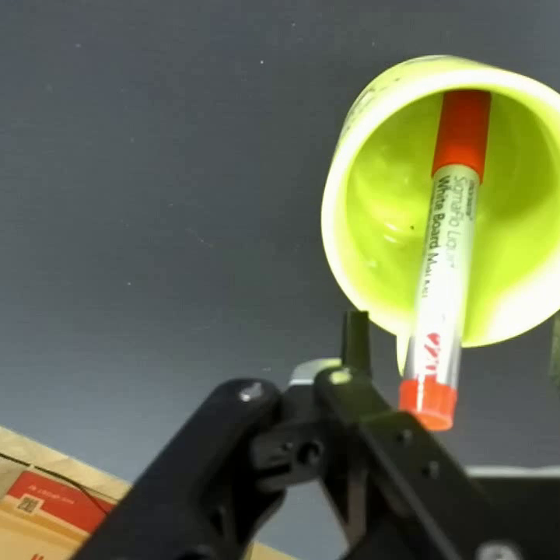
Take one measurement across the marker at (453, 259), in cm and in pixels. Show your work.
Actual size: about 1.5 cm
Edge pixels: (423, 256), (470, 262)
Size in pixels = sqrt((470 - 423)^2 + (262 - 256)^2) = 47 px
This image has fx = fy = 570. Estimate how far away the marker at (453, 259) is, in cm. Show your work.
Distance from the camera = focal length * actual size / size in pixels = 570 * 1.5 / 47 = 18.2 cm
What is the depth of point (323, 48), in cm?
23.7
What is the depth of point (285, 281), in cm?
28.4
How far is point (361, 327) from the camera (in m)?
0.151
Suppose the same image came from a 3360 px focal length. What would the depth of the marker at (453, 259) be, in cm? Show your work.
Distance from the camera = focal length * actual size / size in pixels = 3360 * 1.5 / 47 = 107.2 cm
